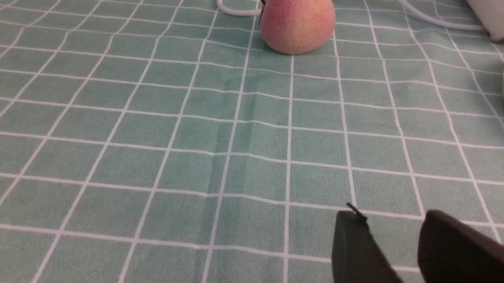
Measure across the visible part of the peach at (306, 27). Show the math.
Actual size ≈ 7.3 cm
Edge pixels: (260, 27), (334, 27)
Size in pixels = 334 − 260 = 74 px
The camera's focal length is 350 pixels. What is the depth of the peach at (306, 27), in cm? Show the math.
Depth = focal length × actual size ÷ size in pixels = 350 × 7.3 ÷ 74 = 34.5 cm
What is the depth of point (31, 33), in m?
0.34
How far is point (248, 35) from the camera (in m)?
0.38
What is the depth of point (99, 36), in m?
0.35
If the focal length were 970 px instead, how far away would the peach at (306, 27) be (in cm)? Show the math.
Depth = focal length × actual size ÷ size in pixels = 970 × 7.3 ÷ 74 = 95.7 cm
